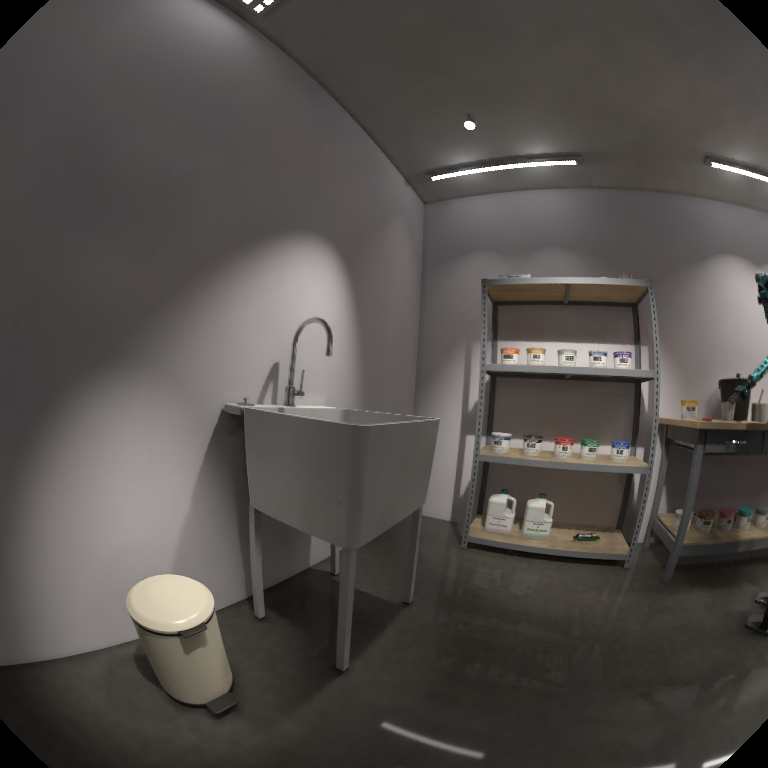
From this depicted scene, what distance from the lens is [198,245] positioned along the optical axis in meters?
0.836

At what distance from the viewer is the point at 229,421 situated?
101.1 cm

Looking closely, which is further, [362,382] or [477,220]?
[477,220]

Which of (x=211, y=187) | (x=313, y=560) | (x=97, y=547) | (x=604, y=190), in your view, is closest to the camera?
(x=97, y=547)

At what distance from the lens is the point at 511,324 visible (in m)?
2.061

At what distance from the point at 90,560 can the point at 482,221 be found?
119.39 inches

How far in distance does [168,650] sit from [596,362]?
218.9 cm

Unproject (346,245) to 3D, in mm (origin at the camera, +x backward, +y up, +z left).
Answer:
(-1554, 757, 205)

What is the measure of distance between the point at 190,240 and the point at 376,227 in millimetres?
1280

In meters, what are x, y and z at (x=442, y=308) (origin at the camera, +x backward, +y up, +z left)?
(-2.336, 0.594, -0.460)

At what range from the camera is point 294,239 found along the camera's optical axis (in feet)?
4.018

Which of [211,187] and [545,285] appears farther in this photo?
[545,285]

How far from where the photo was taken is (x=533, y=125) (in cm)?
130.1

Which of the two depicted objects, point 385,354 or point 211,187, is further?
point 385,354

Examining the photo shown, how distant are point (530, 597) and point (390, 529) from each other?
1.092m

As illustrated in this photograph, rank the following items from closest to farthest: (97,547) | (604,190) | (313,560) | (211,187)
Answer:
1. (97,547)
2. (211,187)
3. (313,560)
4. (604,190)

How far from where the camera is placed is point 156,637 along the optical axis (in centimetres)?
39.0

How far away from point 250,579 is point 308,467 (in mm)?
776

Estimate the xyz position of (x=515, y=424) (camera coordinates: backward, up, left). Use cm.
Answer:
(-200.3, -28.3, -92.1)

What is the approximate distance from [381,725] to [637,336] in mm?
2433

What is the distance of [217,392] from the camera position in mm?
964

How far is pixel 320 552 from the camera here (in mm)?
1461

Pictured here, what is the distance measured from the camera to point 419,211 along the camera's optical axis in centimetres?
239.1
